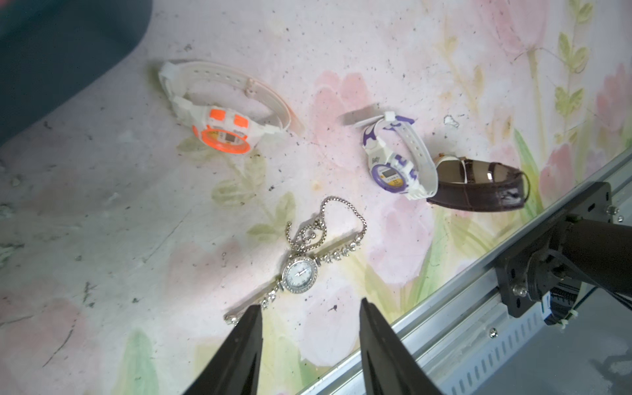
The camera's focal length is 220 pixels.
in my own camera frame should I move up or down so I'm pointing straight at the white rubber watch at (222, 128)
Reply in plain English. Nudge it up.
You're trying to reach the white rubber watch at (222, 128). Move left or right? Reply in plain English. Should be left.
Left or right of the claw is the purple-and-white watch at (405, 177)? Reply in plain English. From what I can see, right.
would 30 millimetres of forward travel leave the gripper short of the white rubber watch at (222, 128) yes
